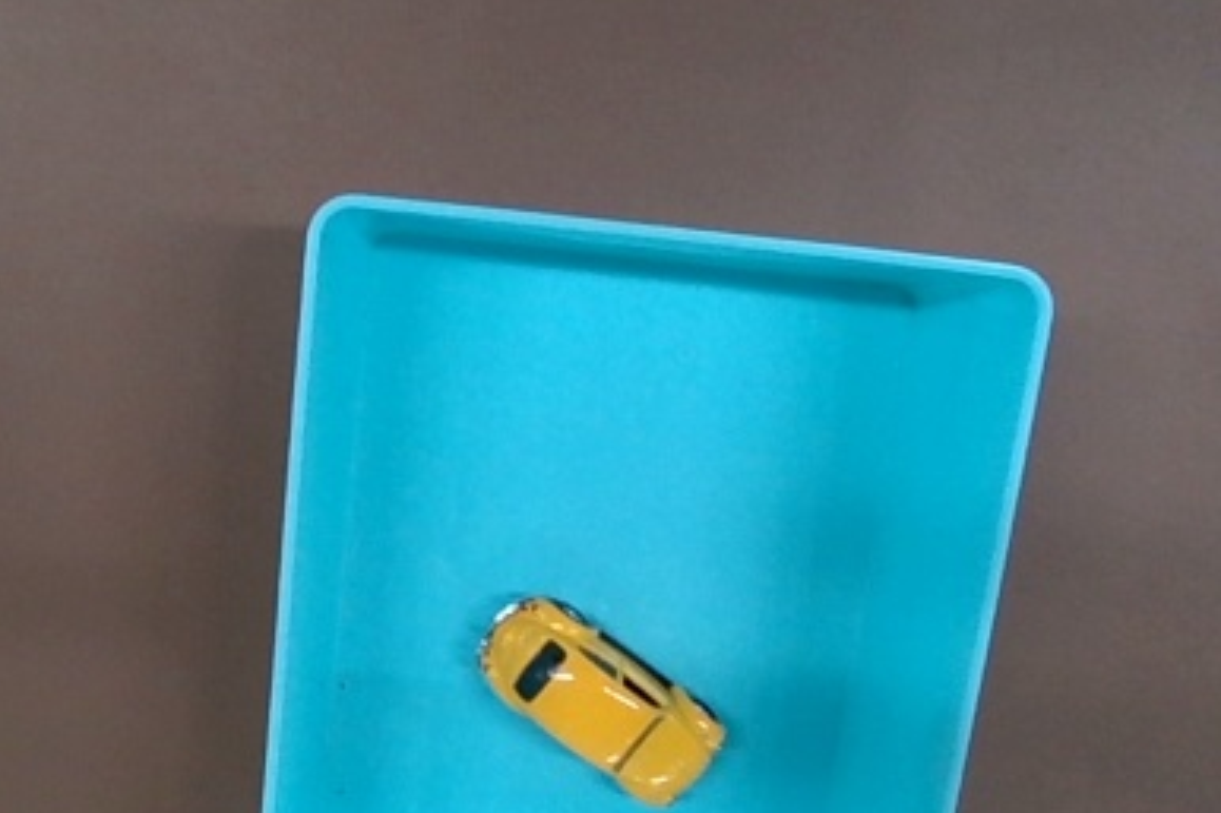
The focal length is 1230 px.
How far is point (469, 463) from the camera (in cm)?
51.4
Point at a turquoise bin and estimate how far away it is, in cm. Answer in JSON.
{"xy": [776, 463], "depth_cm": 50.8}
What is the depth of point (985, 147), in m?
0.49
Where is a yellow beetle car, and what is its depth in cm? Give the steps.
Pixel: (602, 703)
Opposite edges: (495, 627), (700, 774)
Size in pixels = sqrt((700 - 495)**2 + (774 - 627)**2) = 252 px
Physical size ~ 10.4 cm
Depth = focal length * physical size / size in pixels = 1230 * 10.4 / 252 = 50.8 cm
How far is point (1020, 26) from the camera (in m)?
0.48
